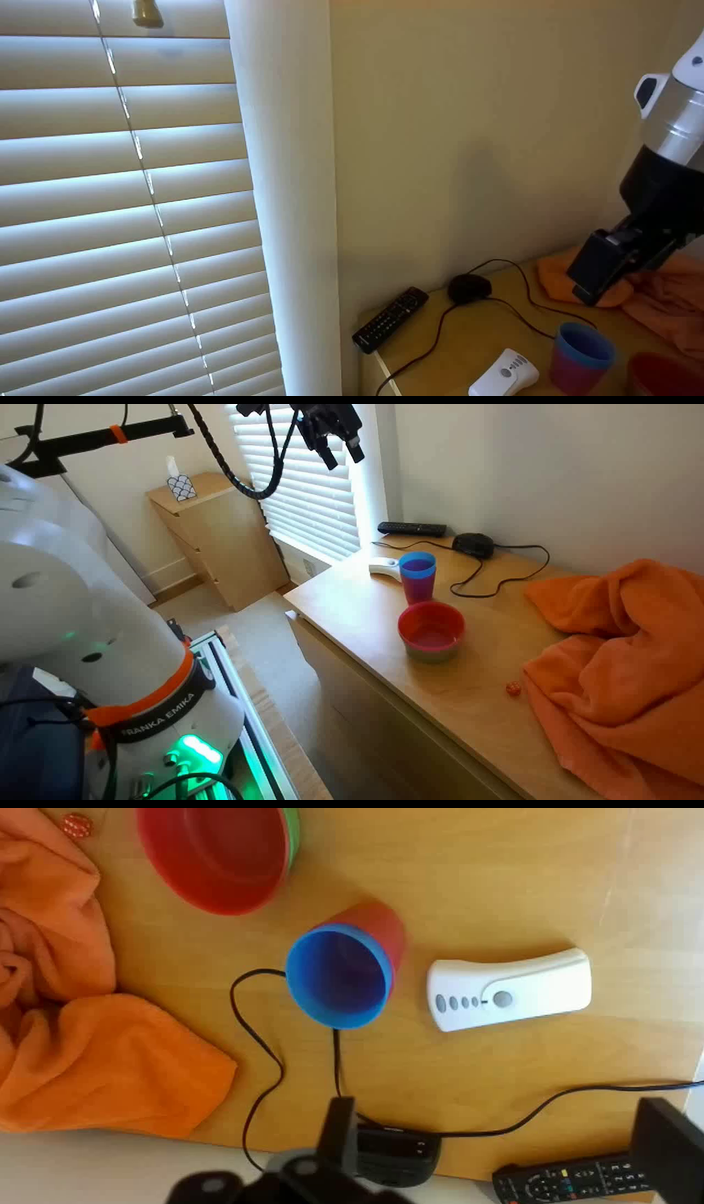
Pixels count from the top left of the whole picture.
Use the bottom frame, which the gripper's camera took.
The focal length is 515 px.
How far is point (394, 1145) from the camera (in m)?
0.543
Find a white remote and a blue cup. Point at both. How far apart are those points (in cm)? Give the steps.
White remote: at (511, 990), depth ≈ 40.8 cm
Blue cup: at (339, 975), depth ≈ 42.7 cm
Offset across the image ≈ 13.9 cm
Depth offset = 42.7 - 40.8 = 1.9 cm
Total distance = √(offset across the image² + depth offset²) = √(13.9² + 1.9²) = 14.0 cm
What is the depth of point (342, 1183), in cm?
10.8
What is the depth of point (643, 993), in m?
0.421
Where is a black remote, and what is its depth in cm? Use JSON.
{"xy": [570, 1180], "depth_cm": 51.4}
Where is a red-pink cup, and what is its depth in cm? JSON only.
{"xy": [388, 932], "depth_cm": 39.0}
